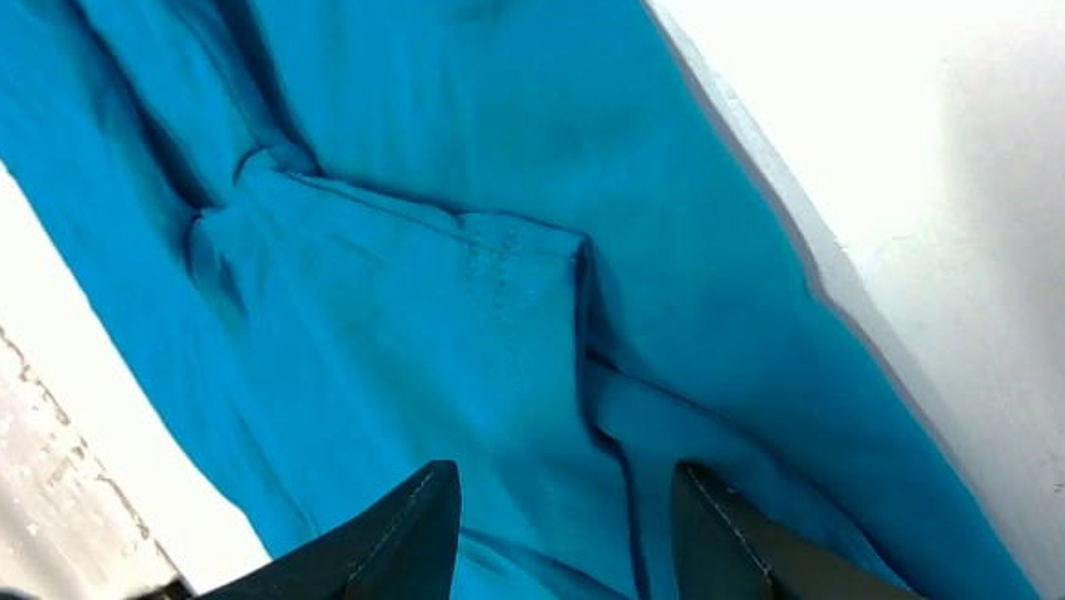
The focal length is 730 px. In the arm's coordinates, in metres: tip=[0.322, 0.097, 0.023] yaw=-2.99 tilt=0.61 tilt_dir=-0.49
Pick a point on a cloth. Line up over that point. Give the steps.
Cloth: pixel (394, 203)
Where the gripper would land: (576, 462)
Gap right in the picture ≈ -0.039 m
Gap up in the picture ≈ 0.052 m
Picture right, in the arm's axes = (cos(yaw), sin(yaw)) = (cos(-2.99), sin(-2.99)) = (-0.989, -0.151)
Picture up, in the arm's axes = (-sin(yaw), cos(yaw)) = (0.151, -0.989)
Move = gap right * picture right + gap up * picture up = -0.039 * (-0.989, -0.151) + 0.052 * (0.151, -0.989) = (0.046, -0.046) m
Target = tip + move = (0.322, 0.097) + (0.046, -0.046) = (0.368, 0.051) m
Distance to move = sqrt(0.046^2 + (-0.046)^2) = 0.065 m
Lined up before the move (within 0.02 m)? 0.065 >= 0.02, so no
